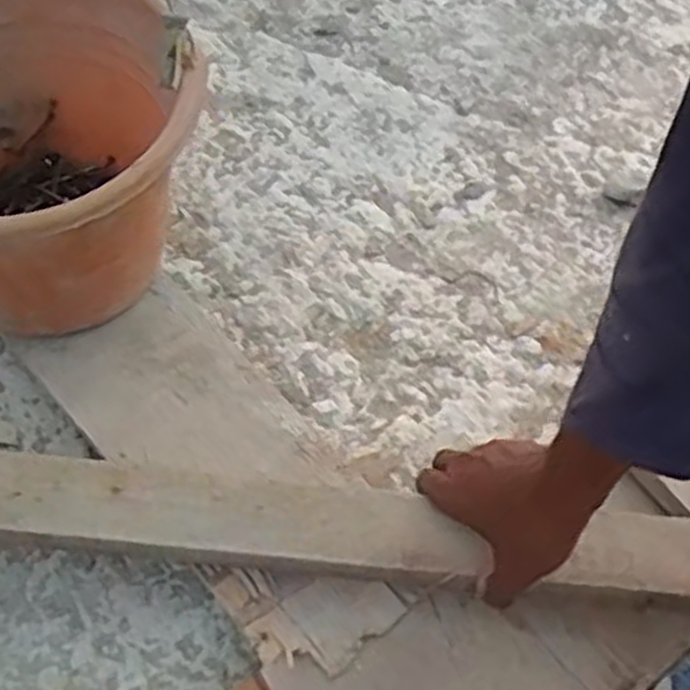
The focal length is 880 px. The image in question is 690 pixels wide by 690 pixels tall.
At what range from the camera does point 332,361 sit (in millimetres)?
766

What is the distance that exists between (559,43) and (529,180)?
0.271 metres

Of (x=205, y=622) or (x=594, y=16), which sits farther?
(x=594, y=16)

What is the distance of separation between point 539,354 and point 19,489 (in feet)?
1.559

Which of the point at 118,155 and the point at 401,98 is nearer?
the point at 118,155

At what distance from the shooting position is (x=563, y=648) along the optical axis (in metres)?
0.664

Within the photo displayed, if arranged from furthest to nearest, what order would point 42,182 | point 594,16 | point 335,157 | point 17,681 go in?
point 594,16
point 335,157
point 42,182
point 17,681

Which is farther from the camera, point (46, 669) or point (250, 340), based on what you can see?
point (250, 340)

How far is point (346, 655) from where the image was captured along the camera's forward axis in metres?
0.613

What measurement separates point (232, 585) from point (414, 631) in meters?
0.130

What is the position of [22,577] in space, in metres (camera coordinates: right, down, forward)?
(-0.227, 0.163, 0.616)

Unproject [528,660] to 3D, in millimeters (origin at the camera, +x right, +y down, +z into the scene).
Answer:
(129, 223, 654)

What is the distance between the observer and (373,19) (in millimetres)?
1076

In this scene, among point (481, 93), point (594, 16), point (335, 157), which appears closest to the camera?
point (335, 157)

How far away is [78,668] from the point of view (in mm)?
594

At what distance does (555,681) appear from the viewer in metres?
0.649

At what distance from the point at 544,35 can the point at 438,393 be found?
0.590m

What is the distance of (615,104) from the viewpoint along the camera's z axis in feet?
3.521

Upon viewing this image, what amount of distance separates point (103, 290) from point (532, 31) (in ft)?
2.397

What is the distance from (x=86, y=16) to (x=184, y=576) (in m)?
0.438

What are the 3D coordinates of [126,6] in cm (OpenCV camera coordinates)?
(-17.5, -27.1, 68.3)

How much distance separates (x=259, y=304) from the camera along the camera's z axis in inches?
30.53

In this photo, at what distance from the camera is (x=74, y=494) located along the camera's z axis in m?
0.585
